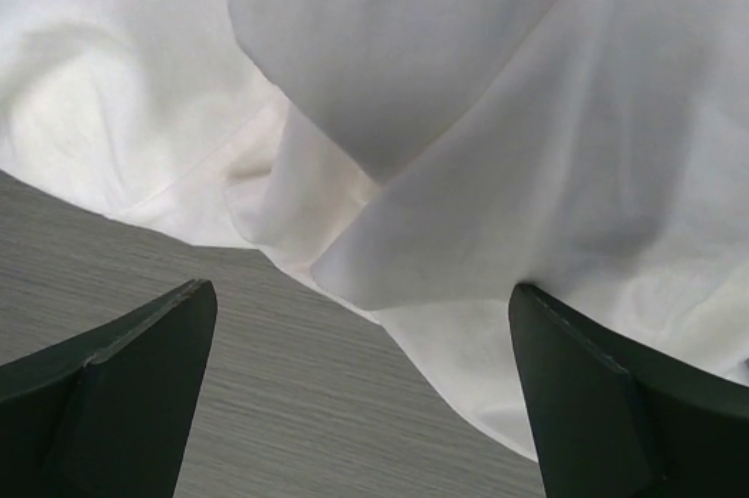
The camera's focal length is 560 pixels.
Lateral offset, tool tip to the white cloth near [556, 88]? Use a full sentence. To line the gripper up with the white cloth, it needs to move 1.6 inches to the right.
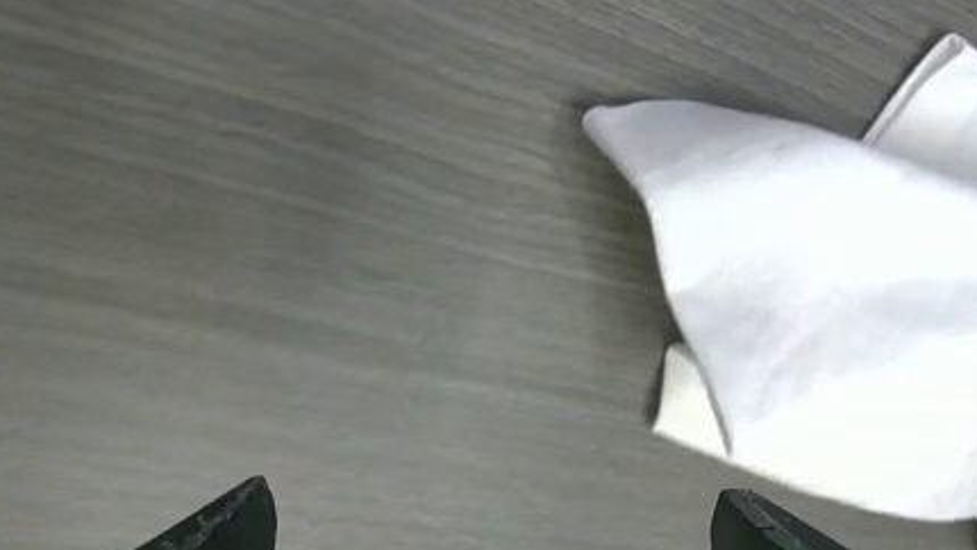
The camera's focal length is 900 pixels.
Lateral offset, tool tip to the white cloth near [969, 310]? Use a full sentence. To line the gripper up with the white cloth near [969, 310], it needs to move 4.9 inches to the right.
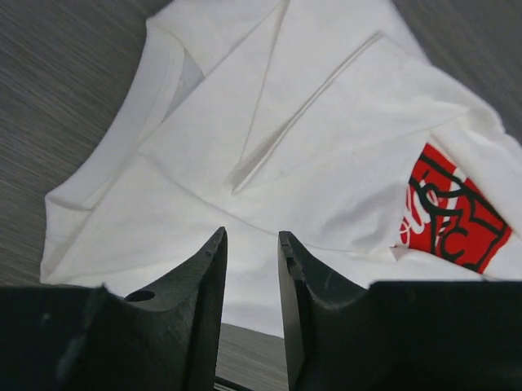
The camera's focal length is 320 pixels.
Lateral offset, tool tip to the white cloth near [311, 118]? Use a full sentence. To line the gripper up with the white cloth, it needs to move 1.8 inches to the right.
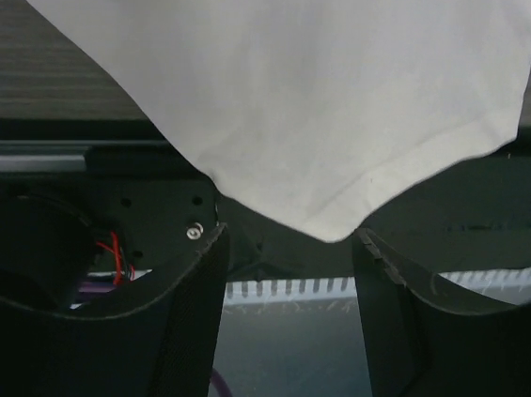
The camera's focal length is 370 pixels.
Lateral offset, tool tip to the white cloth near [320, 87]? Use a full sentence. To line the gripper up with the white cloth, it needs to move 0.6 inches to the right.
